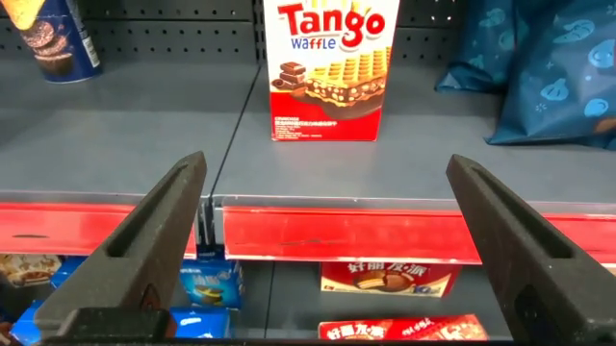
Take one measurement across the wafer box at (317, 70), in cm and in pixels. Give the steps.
Actual size: about 10.8 cm
Opposite edges: (269, 70), (389, 70)
Size in the image = 389 - 269 = 120 px
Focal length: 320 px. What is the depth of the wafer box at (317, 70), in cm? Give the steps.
Depth = focal length * actual size / size in the image = 320 * 10.8 / 120 = 28.8 cm
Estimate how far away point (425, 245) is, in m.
0.246
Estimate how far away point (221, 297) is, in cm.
59.2
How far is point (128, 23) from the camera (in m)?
0.446
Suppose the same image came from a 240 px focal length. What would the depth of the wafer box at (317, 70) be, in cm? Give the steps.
Depth = focal length * actual size / size in the image = 240 * 10.8 / 120 = 21.6 cm
